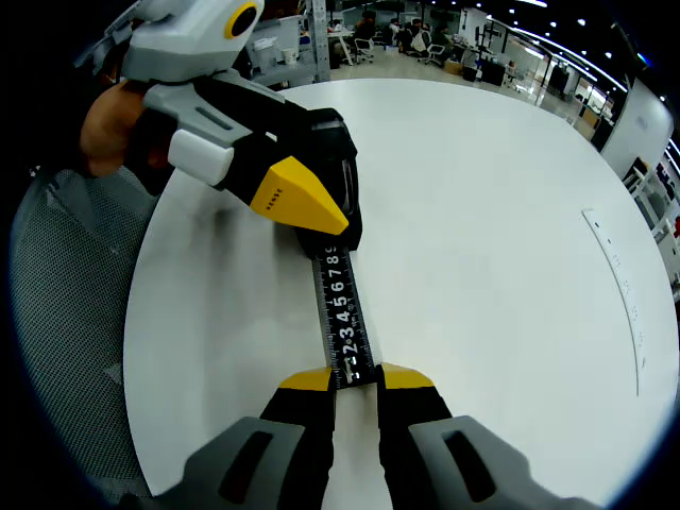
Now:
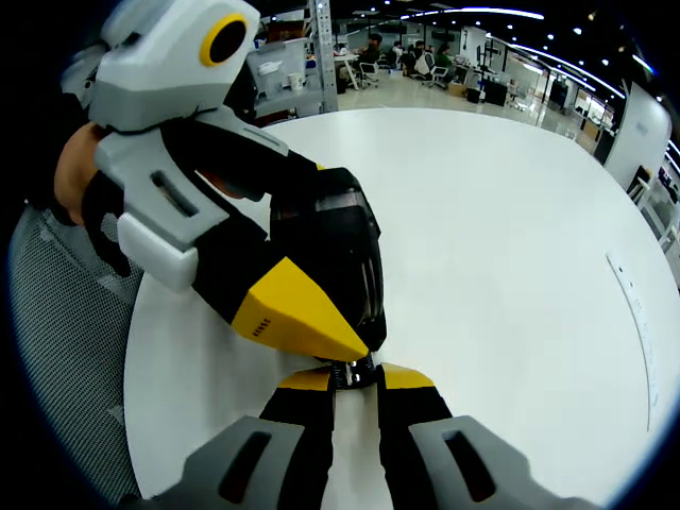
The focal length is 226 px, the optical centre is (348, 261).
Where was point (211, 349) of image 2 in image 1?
[216, 267]
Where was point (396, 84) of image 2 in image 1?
[391, 60]
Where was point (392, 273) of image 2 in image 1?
[373, 199]
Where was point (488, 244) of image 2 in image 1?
[459, 184]
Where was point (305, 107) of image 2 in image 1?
[298, 80]
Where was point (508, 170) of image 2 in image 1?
[486, 132]
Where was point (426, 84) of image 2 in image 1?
[422, 61]
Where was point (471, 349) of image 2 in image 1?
[442, 259]
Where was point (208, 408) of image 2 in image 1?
[209, 320]
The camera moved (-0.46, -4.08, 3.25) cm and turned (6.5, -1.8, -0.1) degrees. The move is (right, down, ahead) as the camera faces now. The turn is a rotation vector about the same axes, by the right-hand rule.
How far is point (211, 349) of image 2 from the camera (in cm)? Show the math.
Match in image 1: (216, 267)
Lens distortion: too large to triangulate
Depth ≈ 13.5 cm
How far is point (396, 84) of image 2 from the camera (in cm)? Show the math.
Match in image 1: (391, 60)
Lens distortion: too large to triangulate
Depth ≈ 352.6 cm
